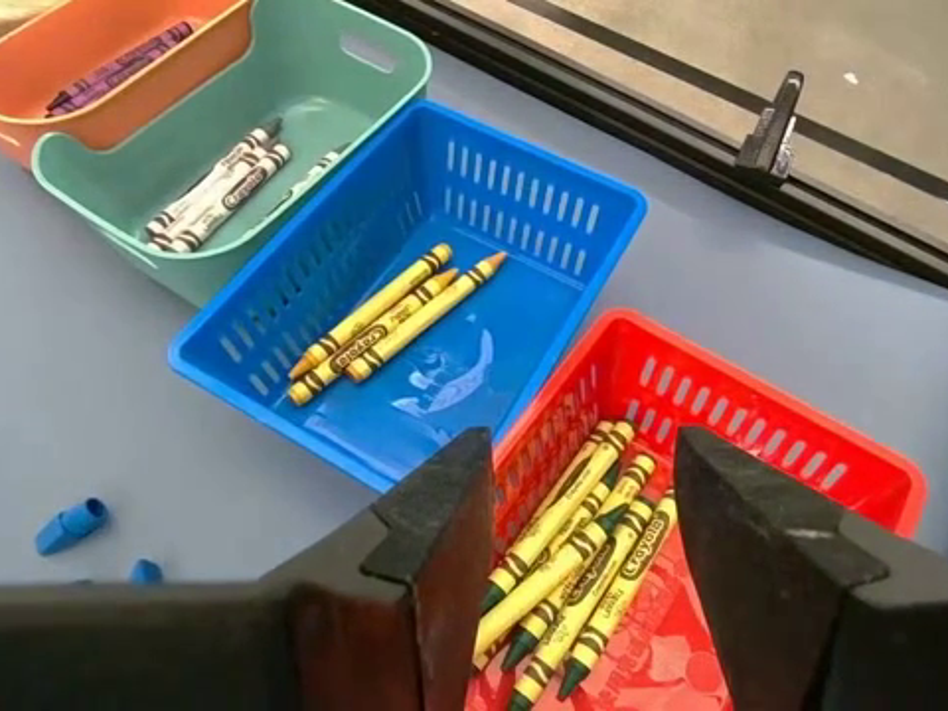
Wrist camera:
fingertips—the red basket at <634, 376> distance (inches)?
5.1
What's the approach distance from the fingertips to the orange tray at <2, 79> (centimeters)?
24.2
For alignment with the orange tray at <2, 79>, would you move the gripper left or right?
left
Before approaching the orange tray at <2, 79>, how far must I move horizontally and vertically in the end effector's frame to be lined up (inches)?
10.5 to the left, then 2.8 up
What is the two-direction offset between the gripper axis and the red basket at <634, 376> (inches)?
1.2 to the right, then 1.4 down
